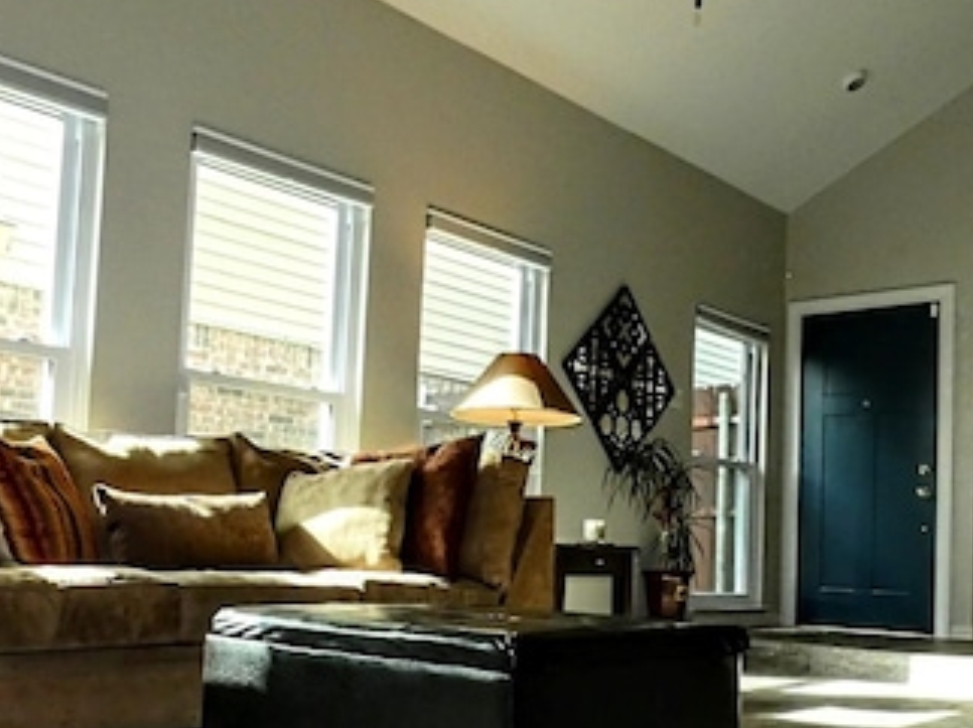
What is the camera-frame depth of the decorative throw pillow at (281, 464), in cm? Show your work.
Edge pixels: (226, 439), (326, 468)
Real size across the view ≈ 36.3 cm
Size in pixels = sqrt((326 - 226)^2 + (468 - 439)^2) = 104 px
Focal length ≈ 1210 px
Depth = focal length * real size / size in pixels = 1210 * 36.3 / 104 = 422.3 cm
